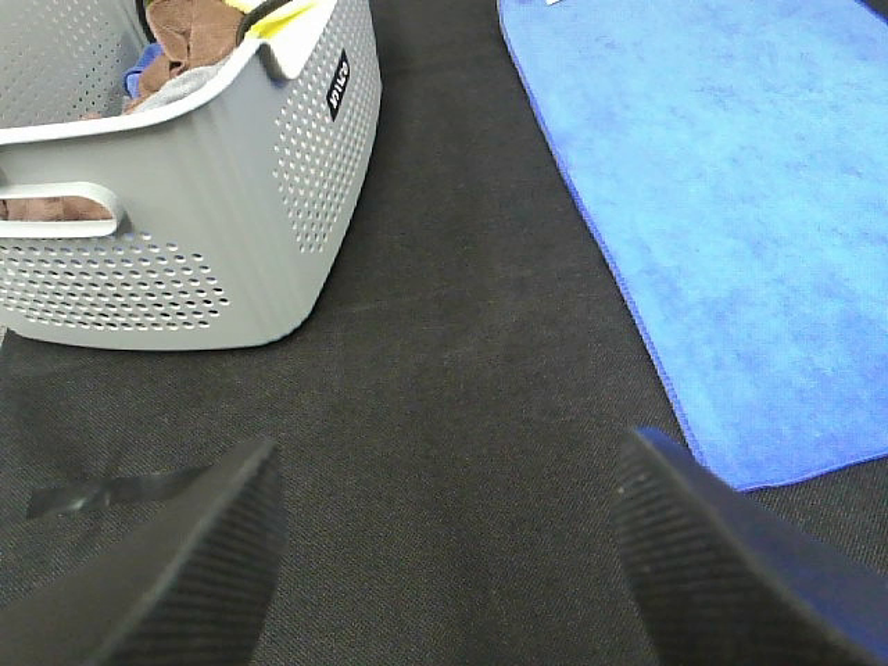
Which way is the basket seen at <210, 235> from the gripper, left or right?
Left
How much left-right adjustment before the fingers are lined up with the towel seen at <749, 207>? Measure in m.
Right: 0.224 m
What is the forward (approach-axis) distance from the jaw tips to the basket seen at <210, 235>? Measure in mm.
253 mm
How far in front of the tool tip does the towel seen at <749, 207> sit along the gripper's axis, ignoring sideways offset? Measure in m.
0.377 m
